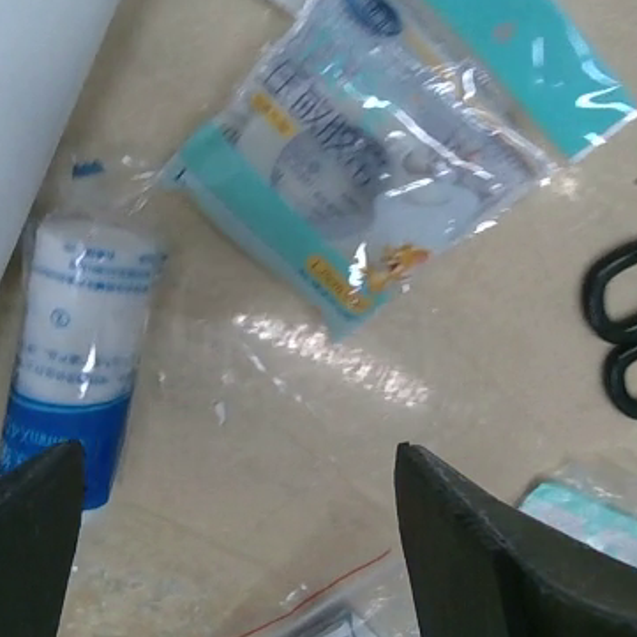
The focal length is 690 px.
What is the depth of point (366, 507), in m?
0.235
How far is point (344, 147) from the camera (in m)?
0.171
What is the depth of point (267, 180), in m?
0.174
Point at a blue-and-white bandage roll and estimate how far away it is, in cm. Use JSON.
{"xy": [76, 352], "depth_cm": 17.0}
